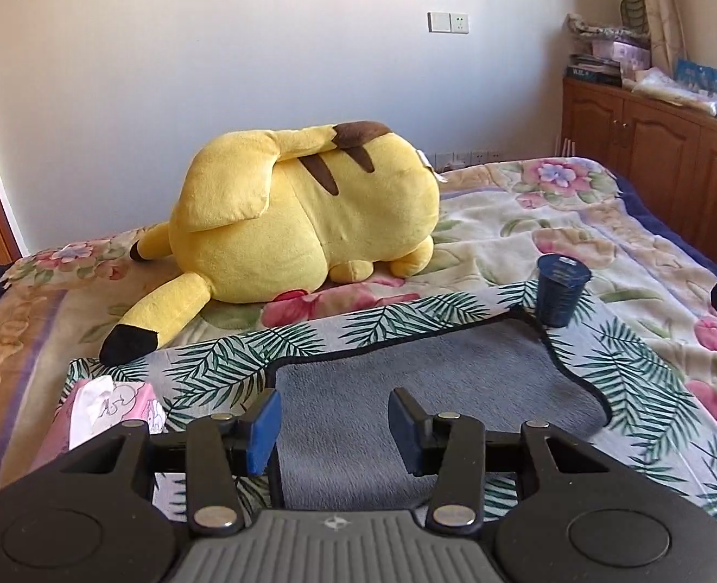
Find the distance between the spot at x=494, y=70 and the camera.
Roughly 143.2 cm.

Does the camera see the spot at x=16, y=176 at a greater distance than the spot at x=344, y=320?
Yes.

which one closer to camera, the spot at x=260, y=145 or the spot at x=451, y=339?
The spot at x=451, y=339.

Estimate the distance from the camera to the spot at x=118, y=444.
Roughly 8.0 cm.

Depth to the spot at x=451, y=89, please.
Roughly 145.2 cm.

